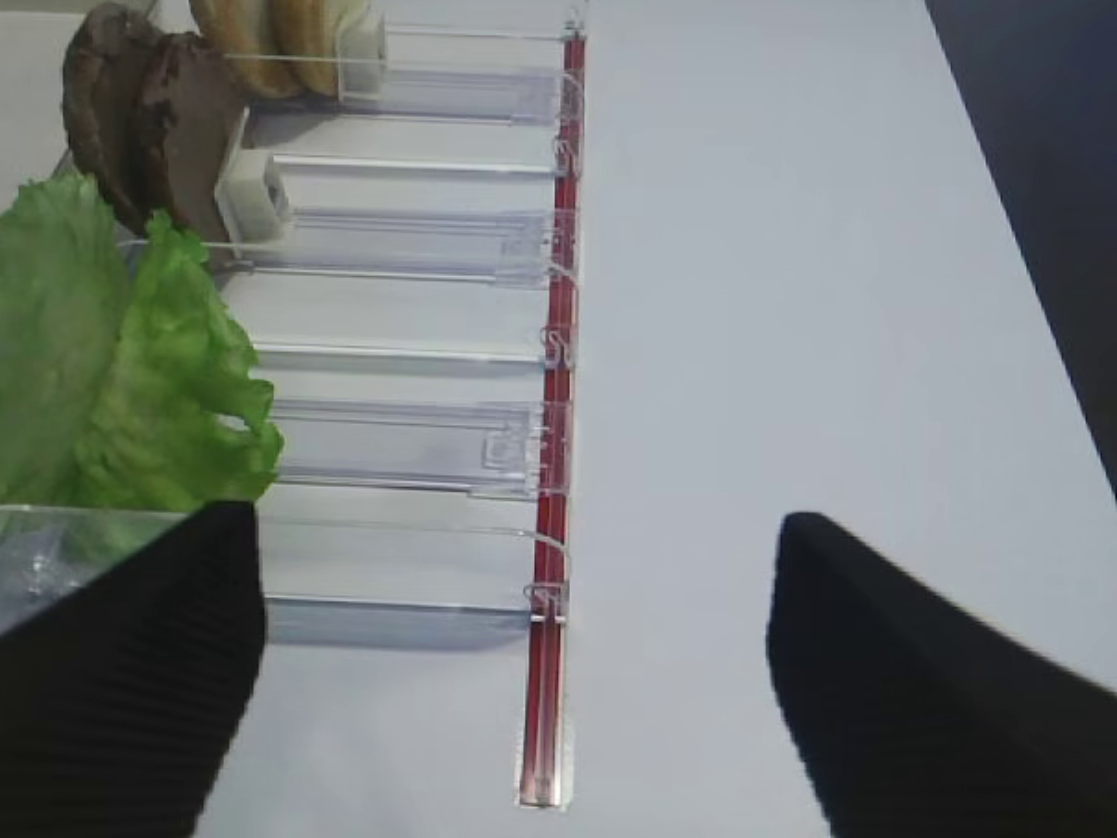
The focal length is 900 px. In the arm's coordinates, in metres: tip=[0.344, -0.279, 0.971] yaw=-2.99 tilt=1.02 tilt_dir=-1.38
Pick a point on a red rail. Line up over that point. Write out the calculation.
Red rail: pixel (553, 507)
Going straight down, the gripper lands at: (564, 808)
Offset right in the image ~ -0.001 m
Offset up in the image ~ 0.093 m
Image right, in the arm's axes = (cos(yaw), sin(yaw)) = (cos(-2.99), sin(-2.99)) = (-0.989, -0.151)
Image up, in the arm's axes = (-sin(yaw), cos(yaw)) = (0.151, -0.989)
Move = offset right * image right + offset up * image up = -0.001 * (-0.989, -0.151) + 0.093 * (0.151, -0.989) = (0.015, -0.092) m
Target = tip + move = (0.344, -0.279) + (0.015, -0.092) = (0.359, -0.371) m
Length of the move = sqrt(0.015**2 + (-0.092)**2) = 0.093 m
Already lined up (within 0.02 m)? 0.093 >= 0.02, so no
